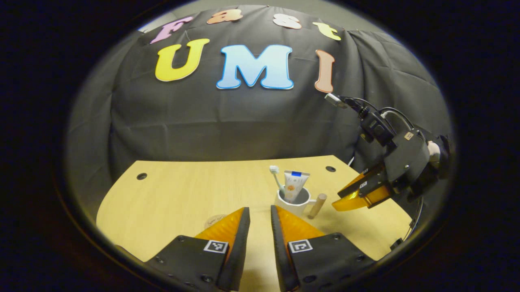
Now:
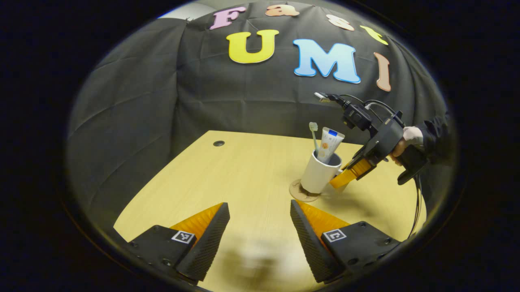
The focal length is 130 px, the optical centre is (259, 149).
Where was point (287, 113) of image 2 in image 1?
[210, 134]
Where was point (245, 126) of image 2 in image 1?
[169, 153]
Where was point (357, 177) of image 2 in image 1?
moved
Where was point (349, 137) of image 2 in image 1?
[287, 150]
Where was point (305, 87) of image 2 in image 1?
[228, 102]
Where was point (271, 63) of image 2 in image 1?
[194, 78]
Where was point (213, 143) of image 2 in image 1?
[137, 176]
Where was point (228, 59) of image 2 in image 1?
[154, 78]
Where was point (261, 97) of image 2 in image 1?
[181, 119]
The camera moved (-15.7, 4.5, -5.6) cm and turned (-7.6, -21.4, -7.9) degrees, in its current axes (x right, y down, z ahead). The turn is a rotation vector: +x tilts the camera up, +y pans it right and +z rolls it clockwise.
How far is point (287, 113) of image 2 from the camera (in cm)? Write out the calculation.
Same point in image 1: (210, 134)
Lens distortion: too large to triangulate
Depth ≈ 73.3 cm
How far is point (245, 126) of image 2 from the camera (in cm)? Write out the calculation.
Same point in image 1: (169, 153)
Lens distortion: too large to triangulate
Depth ≈ 81.4 cm
